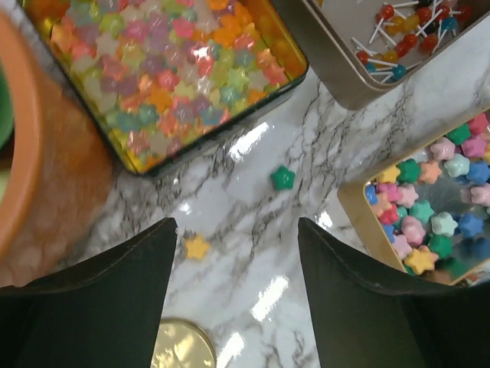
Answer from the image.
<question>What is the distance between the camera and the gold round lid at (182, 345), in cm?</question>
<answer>26.0 centimeters</answer>
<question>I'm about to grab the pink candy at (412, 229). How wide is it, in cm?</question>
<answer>1.8 centimeters</answer>
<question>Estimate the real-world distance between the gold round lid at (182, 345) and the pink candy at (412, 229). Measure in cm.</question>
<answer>23.0 centimeters</answer>
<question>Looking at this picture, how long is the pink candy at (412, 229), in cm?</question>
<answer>3.0 centimeters</answer>
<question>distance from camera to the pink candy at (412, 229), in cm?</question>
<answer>27.1 centimeters</answer>
